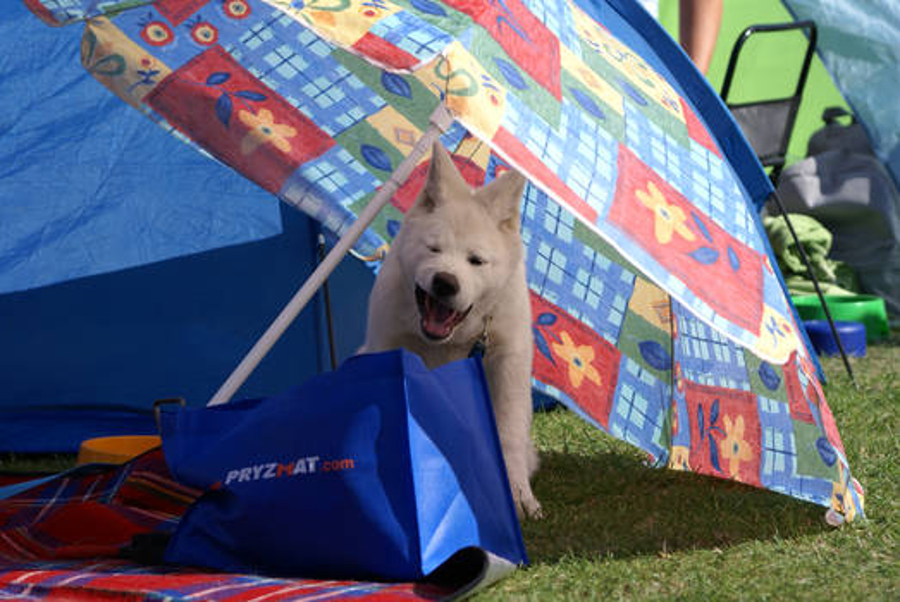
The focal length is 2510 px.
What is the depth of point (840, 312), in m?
6.33
